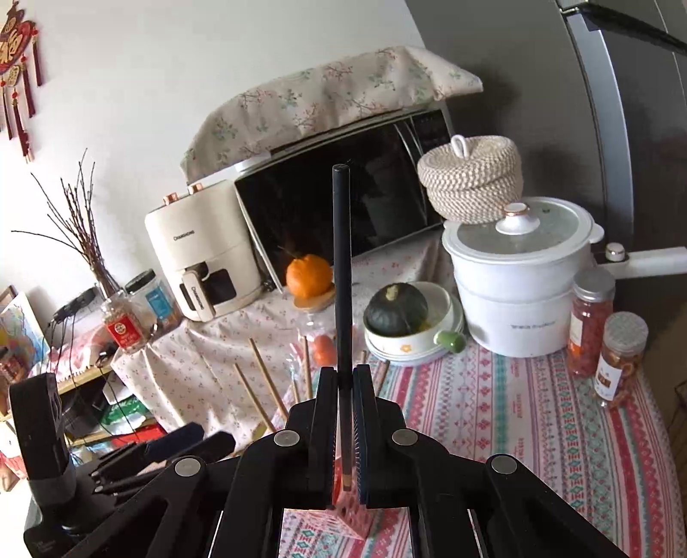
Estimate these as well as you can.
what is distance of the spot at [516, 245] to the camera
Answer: 37 cm
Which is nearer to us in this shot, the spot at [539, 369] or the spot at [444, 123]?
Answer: the spot at [539, 369]
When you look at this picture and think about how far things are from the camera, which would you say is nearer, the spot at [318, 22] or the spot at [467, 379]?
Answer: the spot at [467, 379]
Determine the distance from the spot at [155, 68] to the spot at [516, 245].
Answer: 107 cm
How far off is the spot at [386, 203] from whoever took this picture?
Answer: 64 cm
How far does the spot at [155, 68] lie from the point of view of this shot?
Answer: 66 cm
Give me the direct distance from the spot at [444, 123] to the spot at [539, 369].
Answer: 51 cm
